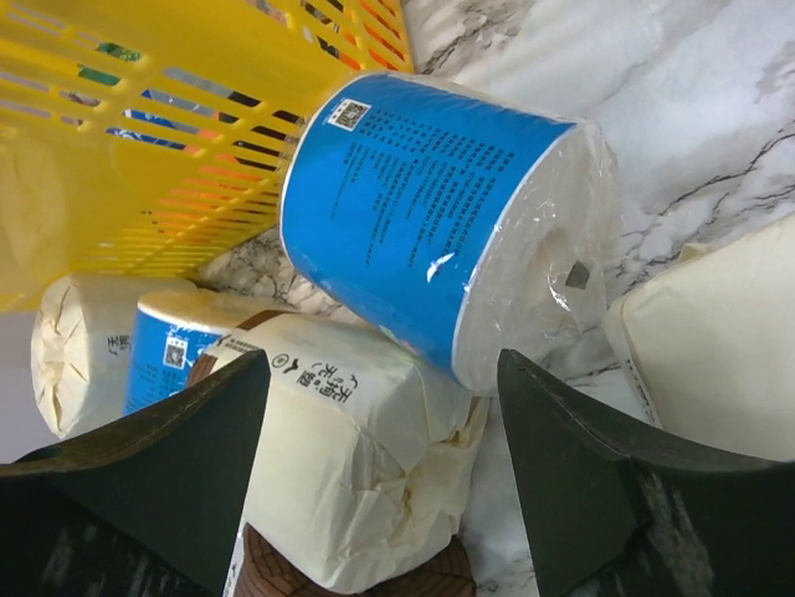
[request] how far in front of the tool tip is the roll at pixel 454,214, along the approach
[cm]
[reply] About 4.0 cm
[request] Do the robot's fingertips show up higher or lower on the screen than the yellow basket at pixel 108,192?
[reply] Lower
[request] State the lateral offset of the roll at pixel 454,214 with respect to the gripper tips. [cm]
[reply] Right: 2.3 cm
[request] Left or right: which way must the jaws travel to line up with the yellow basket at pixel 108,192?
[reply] Left
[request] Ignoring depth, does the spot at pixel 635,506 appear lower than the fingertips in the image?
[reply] Yes
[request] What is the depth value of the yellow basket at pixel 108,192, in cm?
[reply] About 23.8 cm
